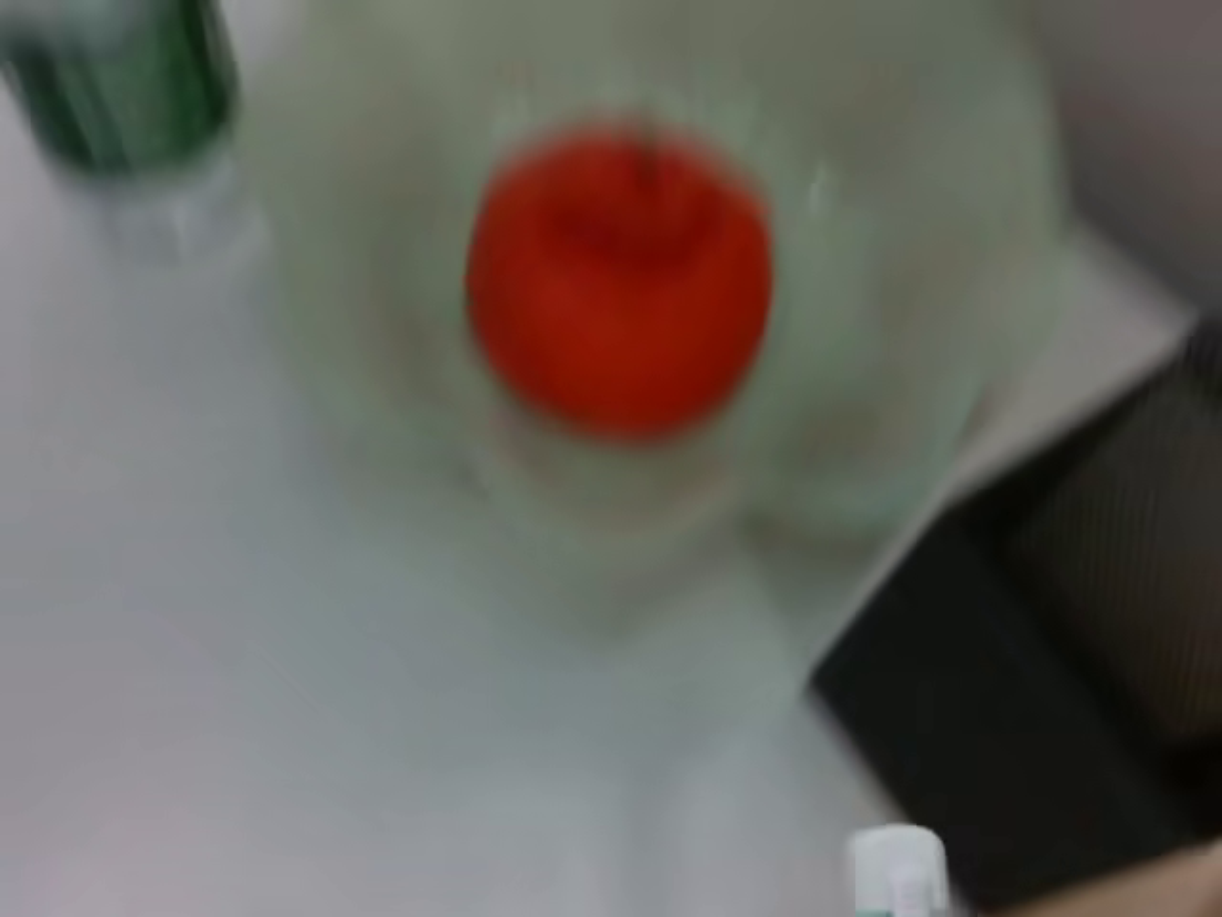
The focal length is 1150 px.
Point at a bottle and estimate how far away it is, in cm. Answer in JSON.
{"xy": [125, 85], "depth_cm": 28.3}
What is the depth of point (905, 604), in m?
0.25
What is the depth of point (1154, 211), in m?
0.39
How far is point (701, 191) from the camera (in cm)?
31.7
